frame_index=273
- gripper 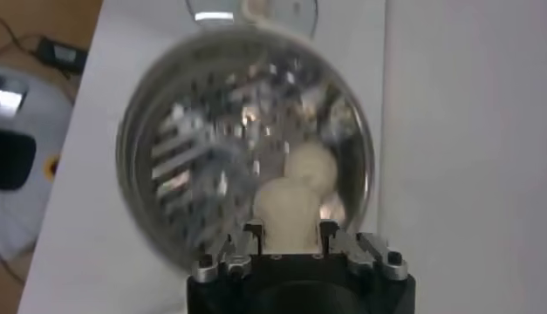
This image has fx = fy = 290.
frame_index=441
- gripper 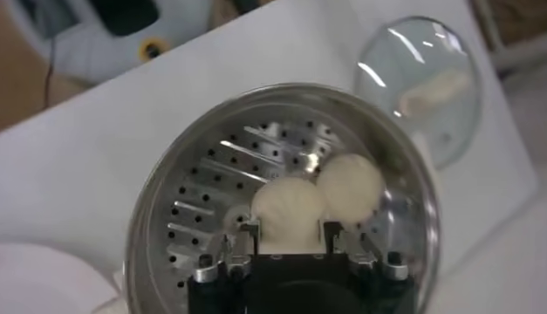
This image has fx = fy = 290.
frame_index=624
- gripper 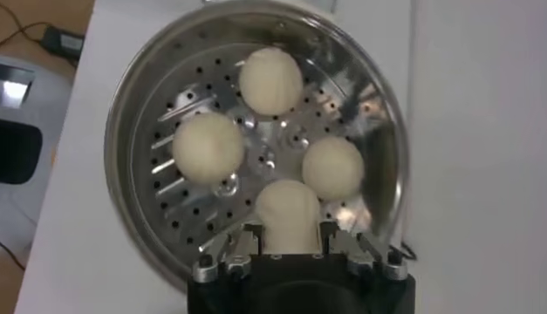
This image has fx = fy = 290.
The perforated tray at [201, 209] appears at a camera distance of 30.4 cm.
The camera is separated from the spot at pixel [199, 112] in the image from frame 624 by 32.1 cm.
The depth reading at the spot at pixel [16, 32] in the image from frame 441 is 101.5 cm.
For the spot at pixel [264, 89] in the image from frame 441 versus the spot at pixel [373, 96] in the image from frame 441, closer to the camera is the spot at pixel [264, 89] in the image from frame 441.
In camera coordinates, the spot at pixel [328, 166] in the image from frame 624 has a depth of 29.9 cm.
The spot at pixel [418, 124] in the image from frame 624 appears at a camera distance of 52.4 cm.
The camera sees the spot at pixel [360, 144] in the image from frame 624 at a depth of 33.7 cm.
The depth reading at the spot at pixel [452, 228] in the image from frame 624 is 51.1 cm.
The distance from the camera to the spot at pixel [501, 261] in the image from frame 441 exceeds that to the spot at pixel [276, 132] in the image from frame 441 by 20.3 cm.
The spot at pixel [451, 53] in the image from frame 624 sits 56.1 cm from the camera.
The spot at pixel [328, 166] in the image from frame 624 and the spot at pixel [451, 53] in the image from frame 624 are 44.7 cm apart.
